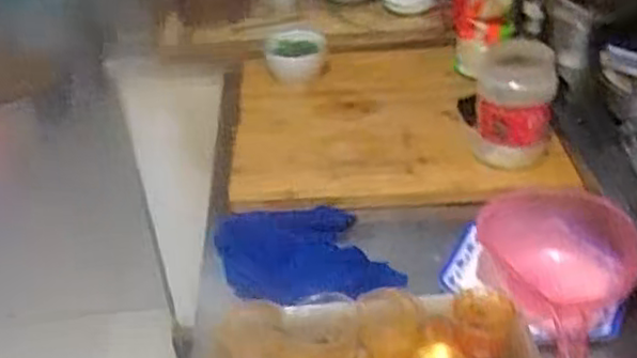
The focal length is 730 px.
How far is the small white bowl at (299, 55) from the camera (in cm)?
120.2
